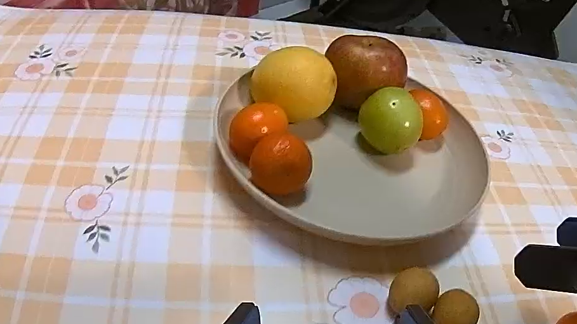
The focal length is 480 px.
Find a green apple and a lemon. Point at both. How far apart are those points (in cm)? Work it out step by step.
Green apple: at (391, 115), depth ≈ 32.1 cm
Lemon: at (296, 77), depth ≈ 31.7 cm
Offset across the image ≈ 7.0 cm
Depth offset = 32.1 - 31.7 = 0.4 cm
Straight-line distance = √(offset across the image² + depth offset²) = √(7.0² + 0.4²) = 7.0 cm
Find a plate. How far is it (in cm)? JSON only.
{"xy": [367, 198], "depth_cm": 31.7}
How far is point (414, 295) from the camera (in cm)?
25.0
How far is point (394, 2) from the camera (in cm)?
136.1
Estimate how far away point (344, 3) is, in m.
1.458
